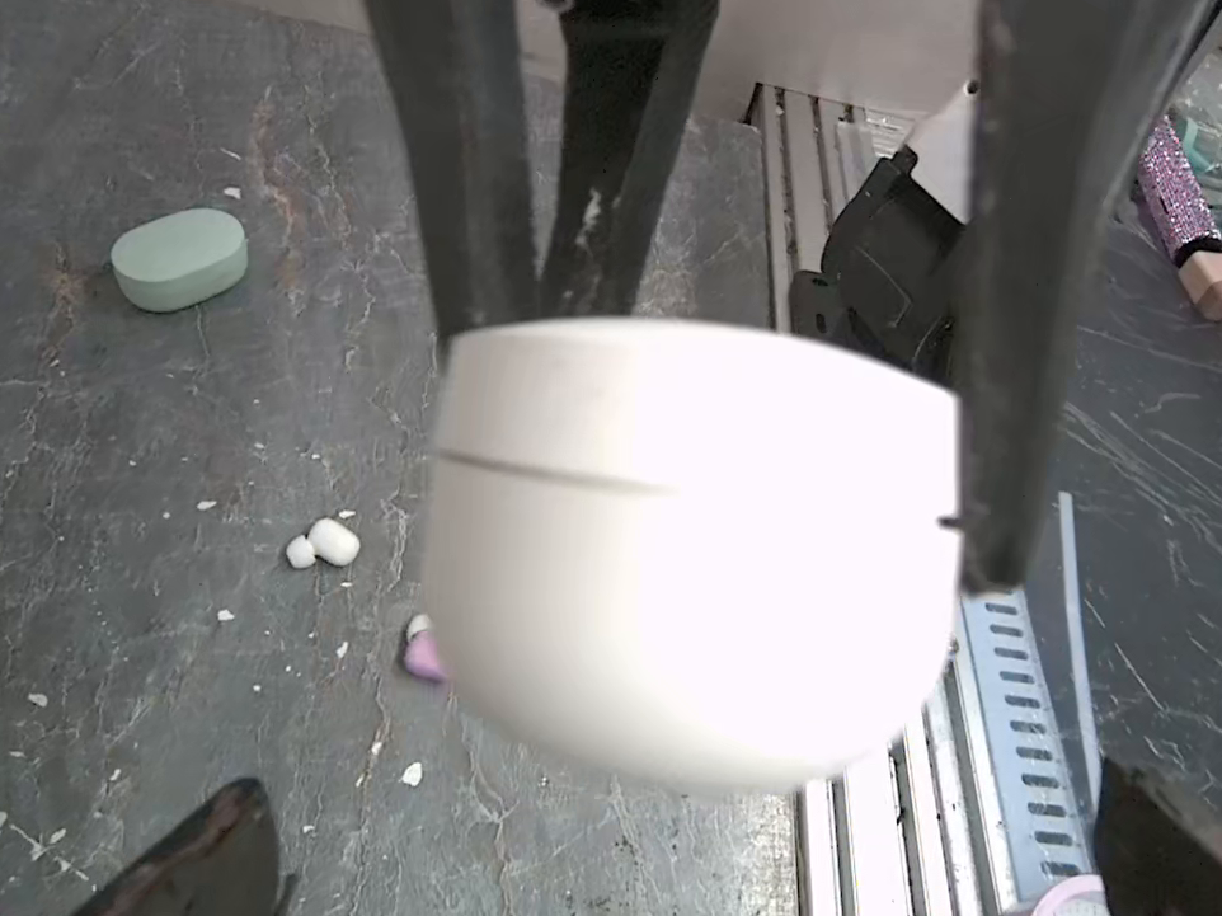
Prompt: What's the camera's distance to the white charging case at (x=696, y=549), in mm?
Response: 51 mm

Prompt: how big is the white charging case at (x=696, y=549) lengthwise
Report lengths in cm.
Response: 3.7 cm

